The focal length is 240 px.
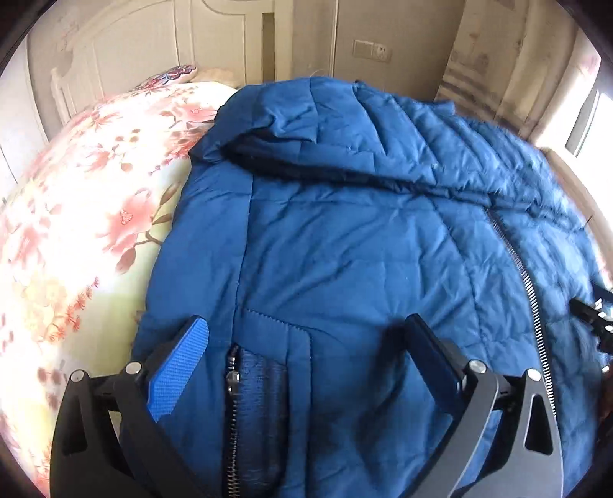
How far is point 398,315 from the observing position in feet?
0.365

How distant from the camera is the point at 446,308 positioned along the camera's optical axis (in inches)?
4.48

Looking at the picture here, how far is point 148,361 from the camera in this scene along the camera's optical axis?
66mm

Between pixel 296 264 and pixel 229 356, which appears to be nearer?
pixel 229 356

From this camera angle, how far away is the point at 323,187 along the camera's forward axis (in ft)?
0.528

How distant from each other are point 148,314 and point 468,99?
0.991 m

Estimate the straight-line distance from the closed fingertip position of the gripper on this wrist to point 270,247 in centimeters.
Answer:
4.3

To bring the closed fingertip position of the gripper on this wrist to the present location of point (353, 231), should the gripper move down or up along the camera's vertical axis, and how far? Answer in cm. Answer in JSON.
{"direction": "up", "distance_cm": 4.8}

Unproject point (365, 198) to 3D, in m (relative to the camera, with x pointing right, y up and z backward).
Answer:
(0.042, 0.038, -0.159)

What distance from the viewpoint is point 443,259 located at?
5.22 inches

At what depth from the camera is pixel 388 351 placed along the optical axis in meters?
0.101

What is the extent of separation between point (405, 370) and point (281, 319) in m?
0.066

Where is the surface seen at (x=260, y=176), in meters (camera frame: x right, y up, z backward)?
(-0.033, 0.056, -0.166)

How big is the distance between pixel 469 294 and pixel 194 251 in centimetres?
17.0

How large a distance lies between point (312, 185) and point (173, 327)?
0.126 metres

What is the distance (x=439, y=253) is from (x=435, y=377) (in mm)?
87

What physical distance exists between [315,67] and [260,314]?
1068mm

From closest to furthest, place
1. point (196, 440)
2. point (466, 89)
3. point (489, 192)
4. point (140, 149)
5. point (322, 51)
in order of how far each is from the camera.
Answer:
point (196, 440) → point (489, 192) → point (140, 149) → point (466, 89) → point (322, 51)

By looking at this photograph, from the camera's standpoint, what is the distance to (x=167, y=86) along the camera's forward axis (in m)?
0.281

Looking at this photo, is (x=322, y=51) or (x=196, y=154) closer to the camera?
(x=196, y=154)

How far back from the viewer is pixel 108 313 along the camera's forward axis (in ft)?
0.391

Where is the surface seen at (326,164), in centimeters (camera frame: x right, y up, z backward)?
(1.3, 5.7, -14.4)

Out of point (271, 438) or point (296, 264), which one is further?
point (296, 264)

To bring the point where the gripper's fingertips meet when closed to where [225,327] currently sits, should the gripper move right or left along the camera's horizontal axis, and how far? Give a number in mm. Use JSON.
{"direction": "left", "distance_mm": 40}

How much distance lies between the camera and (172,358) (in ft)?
0.235

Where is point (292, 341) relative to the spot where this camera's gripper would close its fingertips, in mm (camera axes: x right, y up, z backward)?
(-6, -7, 26)

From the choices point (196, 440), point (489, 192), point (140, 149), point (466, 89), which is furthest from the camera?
point (466, 89)
